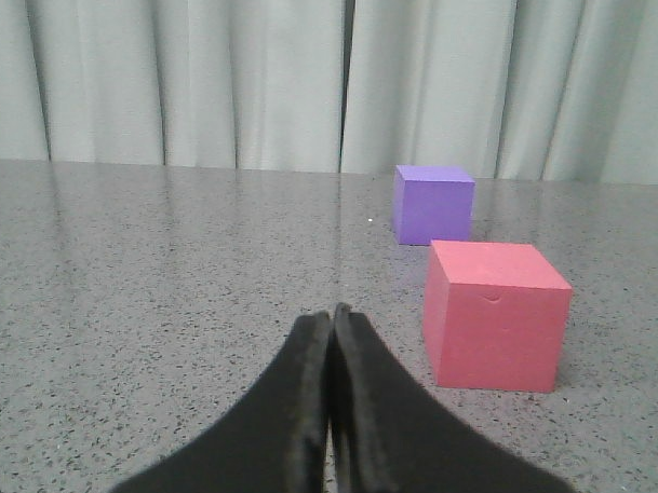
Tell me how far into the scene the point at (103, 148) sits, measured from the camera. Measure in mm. 712
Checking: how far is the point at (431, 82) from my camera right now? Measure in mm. 687
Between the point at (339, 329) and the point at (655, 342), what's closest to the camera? point at (339, 329)
